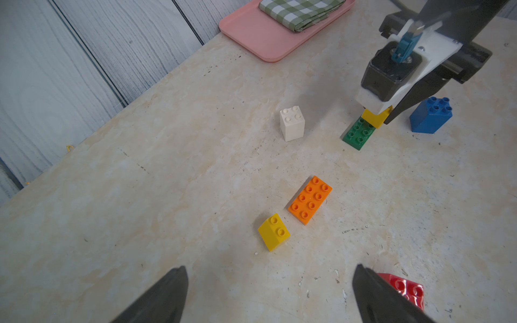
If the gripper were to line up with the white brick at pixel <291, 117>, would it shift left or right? Easy: right.
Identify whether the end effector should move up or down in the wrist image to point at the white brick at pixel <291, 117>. Up, as the camera sees it.
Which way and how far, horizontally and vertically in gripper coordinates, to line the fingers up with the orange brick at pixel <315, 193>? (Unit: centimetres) It's 7.2 centimetres to the right and 5.6 centimetres down in the gripper's frame.
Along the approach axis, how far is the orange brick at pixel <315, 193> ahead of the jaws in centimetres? Around 14.8 centimetres to go.
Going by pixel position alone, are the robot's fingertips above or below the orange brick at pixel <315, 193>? In the image, the robot's fingertips are below the orange brick at pixel <315, 193>.
